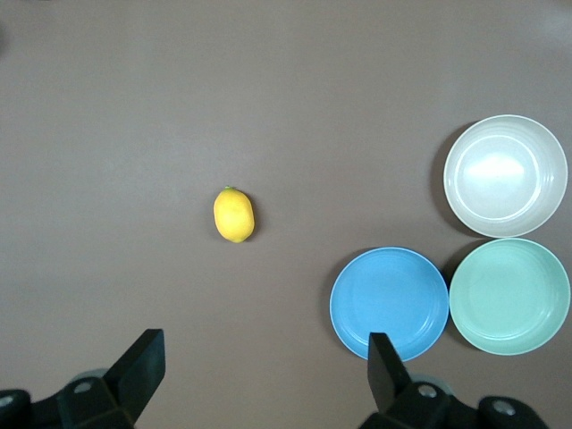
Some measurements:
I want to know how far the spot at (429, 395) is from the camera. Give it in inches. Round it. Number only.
4
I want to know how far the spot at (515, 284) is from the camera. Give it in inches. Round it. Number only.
23
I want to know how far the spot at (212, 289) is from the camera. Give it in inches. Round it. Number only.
24
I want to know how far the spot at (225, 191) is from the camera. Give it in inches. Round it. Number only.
22
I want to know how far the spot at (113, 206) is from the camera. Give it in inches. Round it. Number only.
23
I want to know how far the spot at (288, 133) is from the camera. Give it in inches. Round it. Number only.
23
